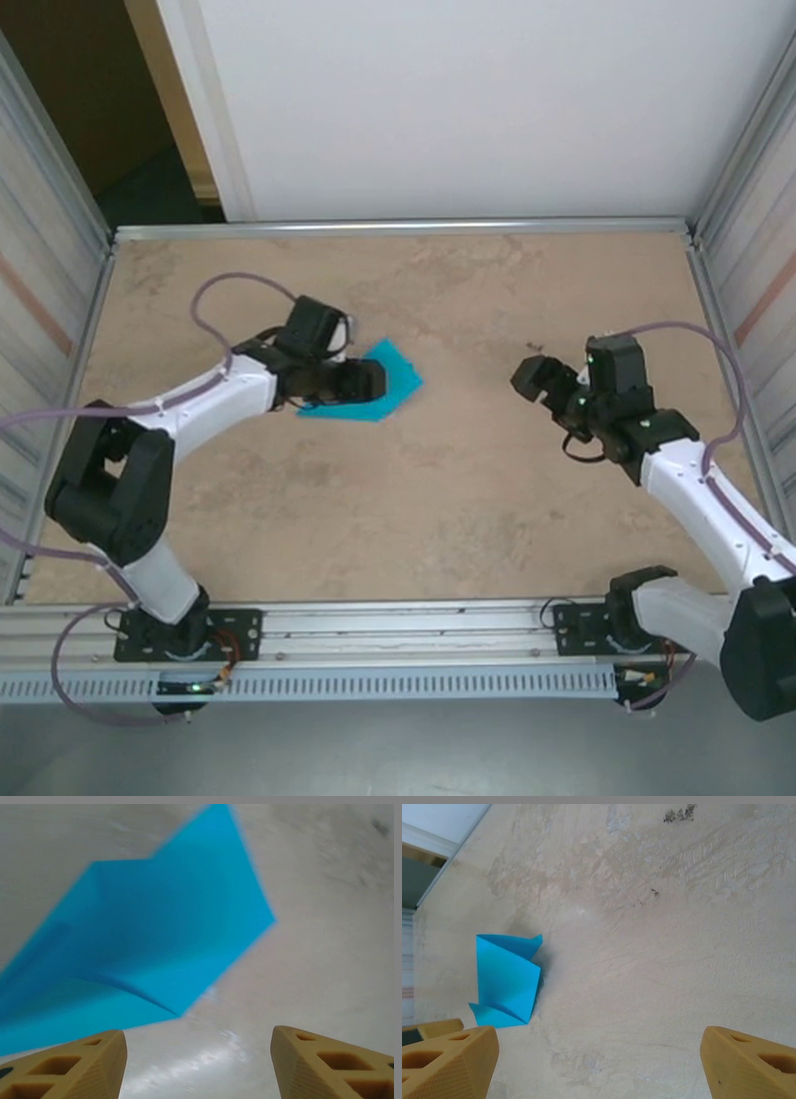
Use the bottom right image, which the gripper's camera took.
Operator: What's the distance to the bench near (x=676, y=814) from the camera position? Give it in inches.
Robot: 8.8 inches.
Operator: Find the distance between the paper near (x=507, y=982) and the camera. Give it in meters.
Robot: 0.319 meters.
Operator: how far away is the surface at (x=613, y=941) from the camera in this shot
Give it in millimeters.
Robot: 257 millimeters.
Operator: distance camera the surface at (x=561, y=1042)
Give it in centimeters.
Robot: 29.6 centimeters.
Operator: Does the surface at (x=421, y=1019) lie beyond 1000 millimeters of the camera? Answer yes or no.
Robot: No.
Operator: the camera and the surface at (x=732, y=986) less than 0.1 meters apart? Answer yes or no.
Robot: No.
